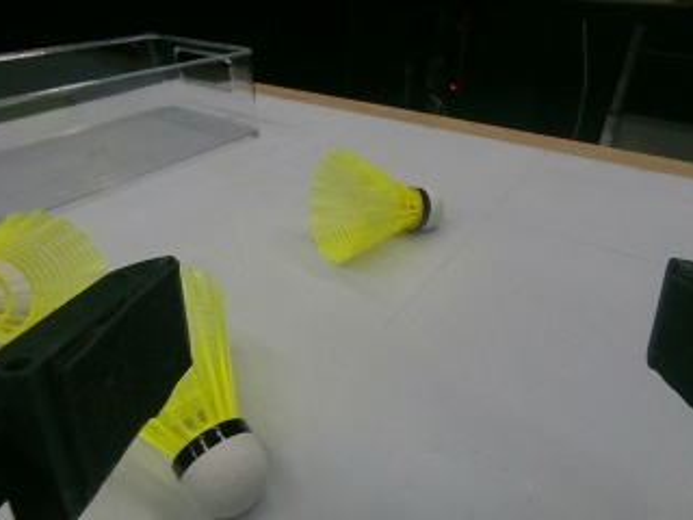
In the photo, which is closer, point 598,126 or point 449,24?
point 598,126

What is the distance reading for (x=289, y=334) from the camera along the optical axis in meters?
0.227

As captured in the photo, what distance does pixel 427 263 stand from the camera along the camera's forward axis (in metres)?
0.274

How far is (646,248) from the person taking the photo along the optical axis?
0.923ft

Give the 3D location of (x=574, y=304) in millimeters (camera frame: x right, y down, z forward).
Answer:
(120, 23, 240)

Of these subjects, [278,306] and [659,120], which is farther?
[659,120]

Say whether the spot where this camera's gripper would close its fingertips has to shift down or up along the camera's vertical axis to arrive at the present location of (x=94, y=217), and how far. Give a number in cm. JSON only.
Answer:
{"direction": "up", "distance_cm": 3.7}

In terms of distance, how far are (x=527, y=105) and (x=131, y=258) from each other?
5.265 ft

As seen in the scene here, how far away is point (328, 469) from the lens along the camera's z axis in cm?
16.9

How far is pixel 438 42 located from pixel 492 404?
5.989 ft

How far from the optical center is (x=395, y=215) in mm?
273

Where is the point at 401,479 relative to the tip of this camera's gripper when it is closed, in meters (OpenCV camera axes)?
(0.003, 0.069, 0.053)

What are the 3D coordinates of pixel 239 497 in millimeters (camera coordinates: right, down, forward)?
(-33, 74, 147)

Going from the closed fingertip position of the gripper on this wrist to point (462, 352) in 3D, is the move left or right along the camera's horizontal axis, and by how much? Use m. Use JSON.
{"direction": "right", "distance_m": 0.037}

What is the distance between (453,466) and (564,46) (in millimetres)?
1592

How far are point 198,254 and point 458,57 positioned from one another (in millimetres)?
1724

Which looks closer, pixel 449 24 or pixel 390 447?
pixel 390 447

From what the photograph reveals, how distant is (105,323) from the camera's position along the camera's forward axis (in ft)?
0.222

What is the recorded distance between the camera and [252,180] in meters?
0.371

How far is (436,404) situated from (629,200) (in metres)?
0.247

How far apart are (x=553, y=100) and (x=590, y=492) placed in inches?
63.23

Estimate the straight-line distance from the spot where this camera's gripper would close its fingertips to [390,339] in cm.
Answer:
11.5

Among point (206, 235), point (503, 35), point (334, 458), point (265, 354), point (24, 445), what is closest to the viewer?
point (24, 445)

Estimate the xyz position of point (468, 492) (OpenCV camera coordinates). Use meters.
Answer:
(0.042, 0.081, 0.159)

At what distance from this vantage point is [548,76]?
4.918 feet

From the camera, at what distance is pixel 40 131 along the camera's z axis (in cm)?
31.1

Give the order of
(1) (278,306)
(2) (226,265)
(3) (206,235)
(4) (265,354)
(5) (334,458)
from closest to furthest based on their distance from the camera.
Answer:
(5) (334,458)
(4) (265,354)
(1) (278,306)
(2) (226,265)
(3) (206,235)
